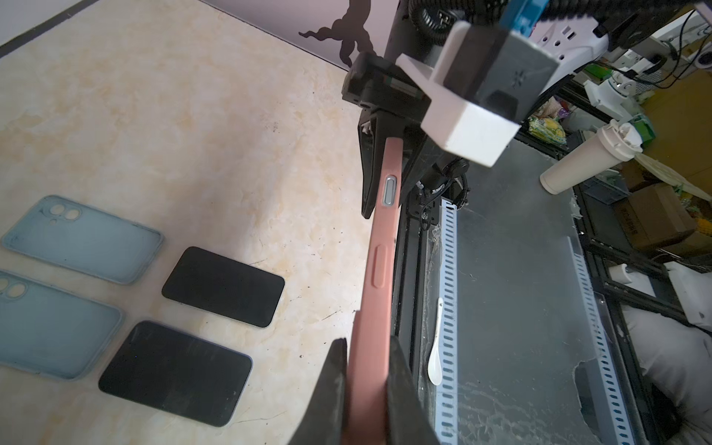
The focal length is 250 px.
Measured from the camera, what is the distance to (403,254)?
472mm

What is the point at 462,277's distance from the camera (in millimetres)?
483

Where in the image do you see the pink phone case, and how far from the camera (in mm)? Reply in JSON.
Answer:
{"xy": [379, 270], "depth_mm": 85}

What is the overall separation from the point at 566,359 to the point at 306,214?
1.826 ft

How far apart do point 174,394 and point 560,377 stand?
61.2cm

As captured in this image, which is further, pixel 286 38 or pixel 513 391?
pixel 286 38

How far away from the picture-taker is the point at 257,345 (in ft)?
1.103

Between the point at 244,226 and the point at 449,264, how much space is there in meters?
0.377

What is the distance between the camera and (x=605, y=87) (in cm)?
105.4

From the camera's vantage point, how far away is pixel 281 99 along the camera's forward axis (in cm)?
53.7

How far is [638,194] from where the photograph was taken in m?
2.103

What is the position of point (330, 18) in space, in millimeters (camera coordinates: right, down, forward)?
(-74, -459, 632)

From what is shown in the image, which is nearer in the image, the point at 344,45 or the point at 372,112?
the point at 372,112

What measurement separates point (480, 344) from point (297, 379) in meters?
0.312

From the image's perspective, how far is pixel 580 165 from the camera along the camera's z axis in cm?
61.3

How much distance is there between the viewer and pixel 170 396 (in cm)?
28.3

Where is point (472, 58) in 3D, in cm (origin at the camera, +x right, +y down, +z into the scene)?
(4.3, -5.5, 9.5)

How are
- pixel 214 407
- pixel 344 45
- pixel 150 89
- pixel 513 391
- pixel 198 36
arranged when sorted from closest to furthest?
pixel 214 407
pixel 513 391
pixel 150 89
pixel 198 36
pixel 344 45
